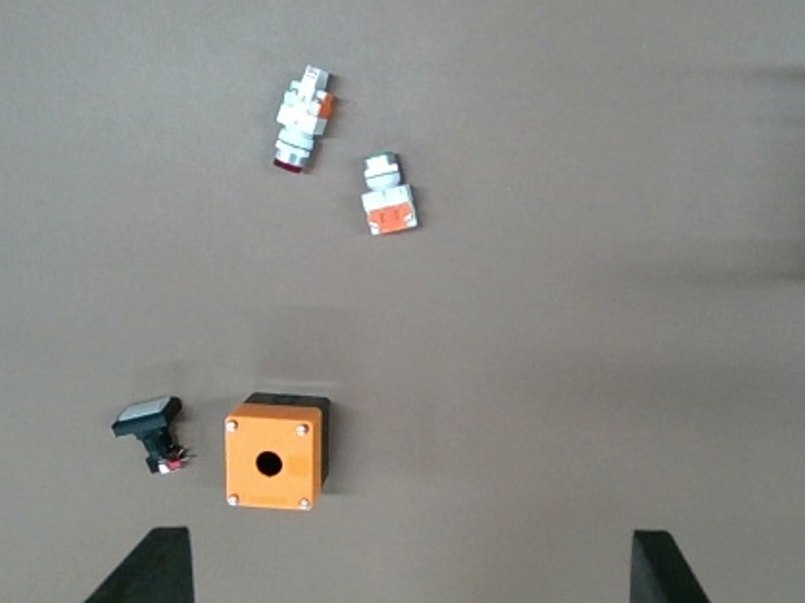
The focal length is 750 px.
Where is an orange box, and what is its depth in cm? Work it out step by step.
Position in the image: (275, 431)
Edge pixels: (224, 449), (328, 452)
Size in the image = √((328 - 224)² + (452 - 449)²) = 104 px
Actual size ≈ 8.3 cm
Depth = focal length · actual size / size in the image = 750 · 8.3 / 104 = 59.9 cm
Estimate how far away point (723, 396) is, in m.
0.636
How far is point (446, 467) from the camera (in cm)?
65.9
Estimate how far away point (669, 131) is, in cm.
60.1
